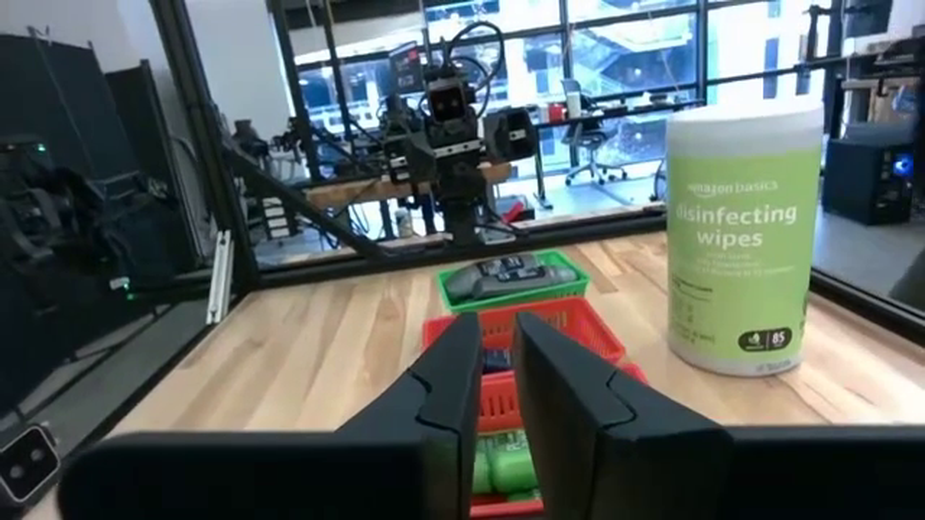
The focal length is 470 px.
The horizontal offset in the image from the tool tip to the red basket seen at (567,312) is 91 mm right.
The approach depth from the fingertips to the red basket seen at (567,312) is about 305 mm.
